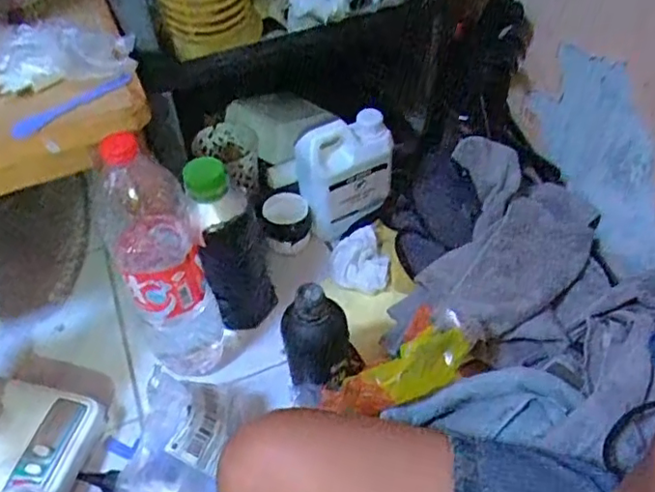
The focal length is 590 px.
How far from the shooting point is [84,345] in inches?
29.64

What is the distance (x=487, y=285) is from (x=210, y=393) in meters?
0.339

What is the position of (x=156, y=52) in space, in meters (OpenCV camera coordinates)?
(-0.185, -0.210, 0.646)

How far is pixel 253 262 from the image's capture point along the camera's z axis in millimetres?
703

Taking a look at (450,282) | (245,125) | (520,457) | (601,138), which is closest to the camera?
(520,457)

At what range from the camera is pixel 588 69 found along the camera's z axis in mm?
724

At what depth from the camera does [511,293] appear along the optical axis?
700mm

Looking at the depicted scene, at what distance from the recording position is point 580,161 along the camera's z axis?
0.812m

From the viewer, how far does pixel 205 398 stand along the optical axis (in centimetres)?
58.0

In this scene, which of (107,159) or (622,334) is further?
(622,334)

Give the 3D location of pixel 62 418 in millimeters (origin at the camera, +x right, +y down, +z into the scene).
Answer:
(-286, 185, 639)

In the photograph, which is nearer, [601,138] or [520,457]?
[520,457]

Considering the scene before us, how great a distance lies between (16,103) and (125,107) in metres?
0.111

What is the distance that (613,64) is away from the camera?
2.252ft

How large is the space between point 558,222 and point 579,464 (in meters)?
0.390

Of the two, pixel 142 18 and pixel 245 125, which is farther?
pixel 245 125

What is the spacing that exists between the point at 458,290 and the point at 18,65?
20.42 inches

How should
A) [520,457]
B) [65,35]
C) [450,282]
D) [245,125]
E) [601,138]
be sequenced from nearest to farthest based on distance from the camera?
[520,457] → [65,35] → [450,282] → [601,138] → [245,125]

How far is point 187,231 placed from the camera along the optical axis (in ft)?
2.076

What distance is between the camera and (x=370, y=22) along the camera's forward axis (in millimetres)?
756

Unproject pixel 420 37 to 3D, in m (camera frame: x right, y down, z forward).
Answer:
(0.134, -0.299, 0.849)

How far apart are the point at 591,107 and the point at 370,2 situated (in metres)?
0.315

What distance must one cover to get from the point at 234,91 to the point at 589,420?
60.6 centimetres
